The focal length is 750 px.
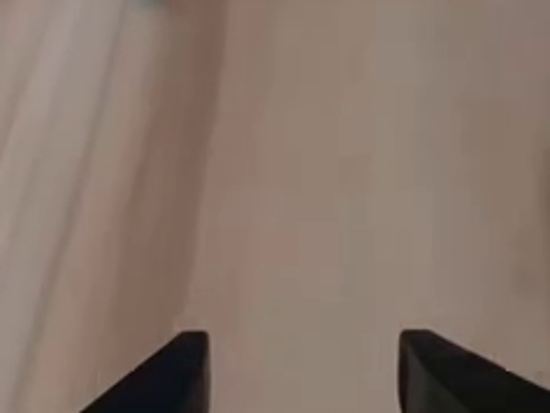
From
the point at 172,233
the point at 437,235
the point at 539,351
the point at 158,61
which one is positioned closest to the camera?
the point at 539,351

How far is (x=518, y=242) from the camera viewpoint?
0.725ft

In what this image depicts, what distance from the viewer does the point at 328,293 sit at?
0.23 m

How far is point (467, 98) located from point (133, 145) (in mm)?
121

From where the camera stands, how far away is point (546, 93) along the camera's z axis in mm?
250

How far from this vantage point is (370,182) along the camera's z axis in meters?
0.25

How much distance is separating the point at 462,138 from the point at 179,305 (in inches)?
4.18

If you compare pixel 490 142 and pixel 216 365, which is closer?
pixel 216 365

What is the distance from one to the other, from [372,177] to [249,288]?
0.179 ft

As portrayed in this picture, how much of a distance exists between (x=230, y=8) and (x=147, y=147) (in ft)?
0.25

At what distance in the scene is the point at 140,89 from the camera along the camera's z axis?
11.74 inches

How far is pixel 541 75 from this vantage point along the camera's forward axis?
0.25m

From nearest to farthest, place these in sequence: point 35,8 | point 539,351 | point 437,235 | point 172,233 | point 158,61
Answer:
1. point 539,351
2. point 437,235
3. point 172,233
4. point 158,61
5. point 35,8

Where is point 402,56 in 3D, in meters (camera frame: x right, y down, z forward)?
(0.046, -0.054, 0.275)

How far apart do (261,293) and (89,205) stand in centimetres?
7.8

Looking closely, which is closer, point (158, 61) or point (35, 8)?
point (158, 61)

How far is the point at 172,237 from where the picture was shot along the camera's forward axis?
0.826 ft

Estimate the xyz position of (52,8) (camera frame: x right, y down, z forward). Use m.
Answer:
(-0.102, -0.091, 0.344)

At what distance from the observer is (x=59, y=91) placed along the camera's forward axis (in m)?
0.31

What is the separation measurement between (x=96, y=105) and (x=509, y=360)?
0.606 feet

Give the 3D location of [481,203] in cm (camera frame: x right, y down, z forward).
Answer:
(6.3, -0.1, 23.2)

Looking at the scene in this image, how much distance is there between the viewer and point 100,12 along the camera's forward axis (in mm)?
333

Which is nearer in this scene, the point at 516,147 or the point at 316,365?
the point at 316,365
